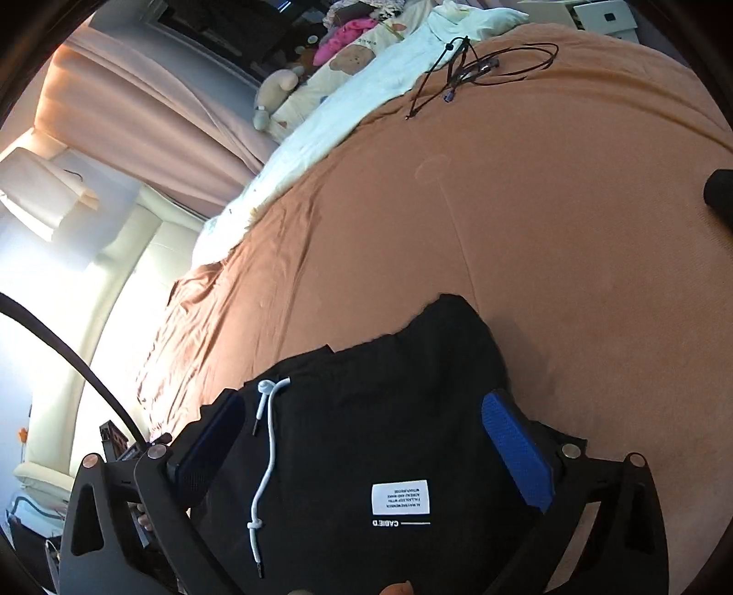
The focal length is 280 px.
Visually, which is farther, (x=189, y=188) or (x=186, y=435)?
(x=189, y=188)

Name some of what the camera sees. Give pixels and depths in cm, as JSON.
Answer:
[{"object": "single white rectangular label", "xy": [401, 497], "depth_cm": 12.9}]

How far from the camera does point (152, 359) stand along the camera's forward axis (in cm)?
92.5

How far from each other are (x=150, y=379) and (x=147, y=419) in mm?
166

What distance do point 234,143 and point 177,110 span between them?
0.38 m

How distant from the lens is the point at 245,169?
128.1cm

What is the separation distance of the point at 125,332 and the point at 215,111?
106.3 centimetres

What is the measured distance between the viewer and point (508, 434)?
7.7 cm

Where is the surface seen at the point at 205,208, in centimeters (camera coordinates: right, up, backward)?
(-91.8, 59.3, -142.7)

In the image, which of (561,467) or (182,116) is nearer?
(561,467)

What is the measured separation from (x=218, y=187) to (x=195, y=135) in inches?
13.36

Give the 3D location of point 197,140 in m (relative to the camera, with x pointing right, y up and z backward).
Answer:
(-0.841, 0.862, -1.097)

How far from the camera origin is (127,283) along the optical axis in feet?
3.22

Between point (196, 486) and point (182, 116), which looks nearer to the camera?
point (196, 486)

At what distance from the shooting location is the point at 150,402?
0.81m

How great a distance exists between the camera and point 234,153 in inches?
46.79

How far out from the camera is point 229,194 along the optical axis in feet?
4.55

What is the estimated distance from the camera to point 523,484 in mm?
60
